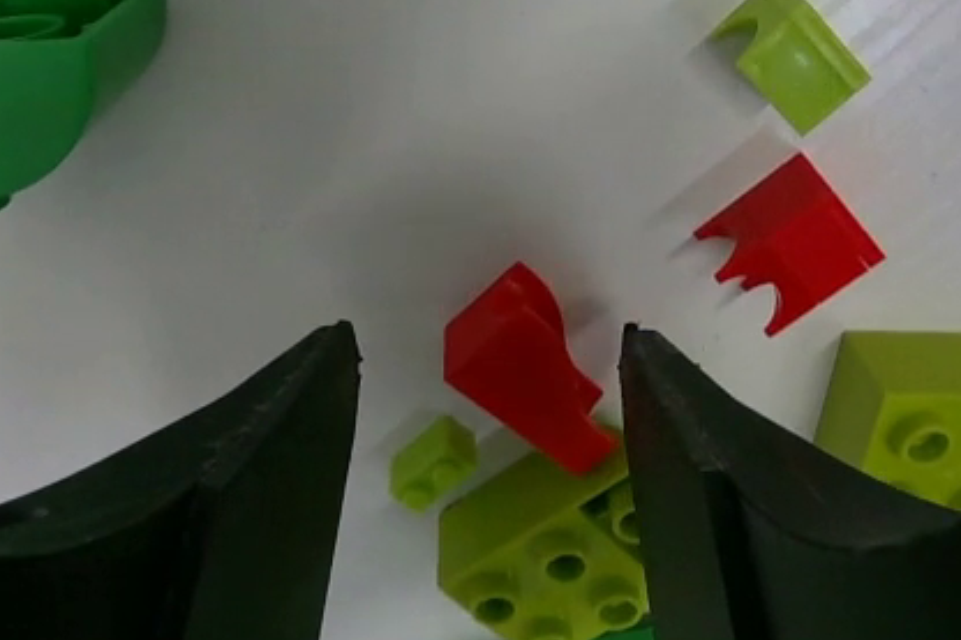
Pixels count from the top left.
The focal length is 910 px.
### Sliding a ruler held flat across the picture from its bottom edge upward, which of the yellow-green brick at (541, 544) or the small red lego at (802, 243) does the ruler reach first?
the yellow-green brick

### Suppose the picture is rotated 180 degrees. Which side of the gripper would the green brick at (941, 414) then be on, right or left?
left

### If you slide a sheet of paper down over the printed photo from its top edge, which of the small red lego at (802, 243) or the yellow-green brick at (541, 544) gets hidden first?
the small red lego

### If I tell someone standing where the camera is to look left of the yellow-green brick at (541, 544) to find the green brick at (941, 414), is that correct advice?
no

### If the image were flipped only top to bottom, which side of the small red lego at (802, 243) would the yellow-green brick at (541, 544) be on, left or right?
left

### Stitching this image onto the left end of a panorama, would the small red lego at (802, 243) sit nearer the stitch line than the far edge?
yes

